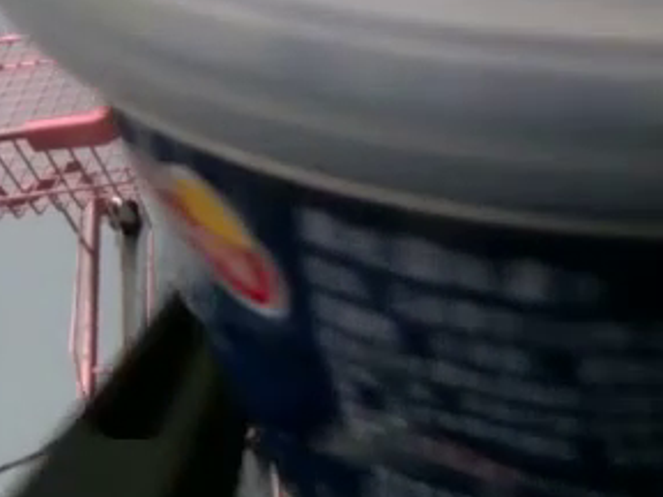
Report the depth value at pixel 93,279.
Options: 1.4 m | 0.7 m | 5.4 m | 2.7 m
1.4 m
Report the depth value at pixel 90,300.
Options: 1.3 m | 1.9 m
1.3 m
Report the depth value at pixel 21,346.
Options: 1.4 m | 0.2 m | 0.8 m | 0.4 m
1.4 m
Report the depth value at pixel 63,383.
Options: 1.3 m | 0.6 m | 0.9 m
1.3 m
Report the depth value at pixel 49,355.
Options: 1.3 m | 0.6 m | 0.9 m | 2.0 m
1.3 m
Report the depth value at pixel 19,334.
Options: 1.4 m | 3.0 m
1.4 m
